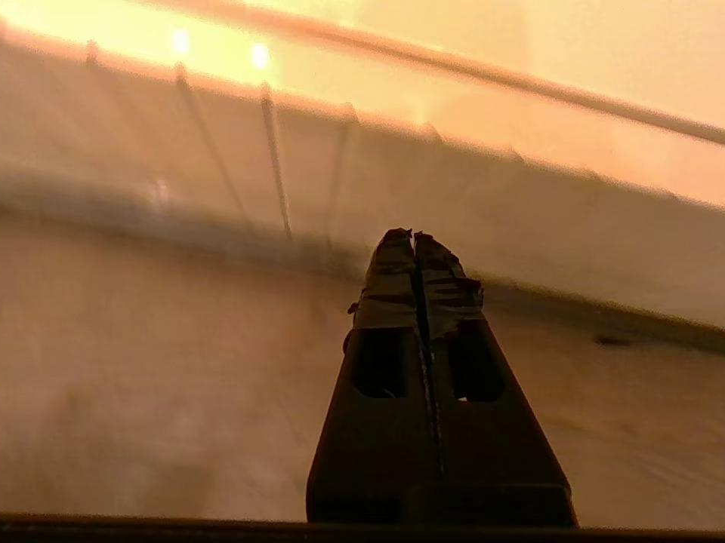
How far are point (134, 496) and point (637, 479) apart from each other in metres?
0.534

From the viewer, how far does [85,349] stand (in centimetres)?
50.6

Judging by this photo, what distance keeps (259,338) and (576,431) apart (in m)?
0.364

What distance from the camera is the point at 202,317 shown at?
1.714 ft

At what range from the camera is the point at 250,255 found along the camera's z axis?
1.773 ft

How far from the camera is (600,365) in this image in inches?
21.68

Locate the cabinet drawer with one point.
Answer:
(410,189)

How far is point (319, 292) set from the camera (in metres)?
0.538

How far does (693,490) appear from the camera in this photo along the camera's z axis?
0.534 m

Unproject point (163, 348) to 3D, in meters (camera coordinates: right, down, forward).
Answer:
(-0.209, 0.082, 0.513)

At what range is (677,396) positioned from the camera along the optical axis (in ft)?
1.812

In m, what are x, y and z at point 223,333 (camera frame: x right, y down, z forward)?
(-0.148, 0.067, 0.521)

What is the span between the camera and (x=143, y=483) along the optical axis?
1.599ft

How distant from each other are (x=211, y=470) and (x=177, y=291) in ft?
0.624

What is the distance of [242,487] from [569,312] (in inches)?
16.04
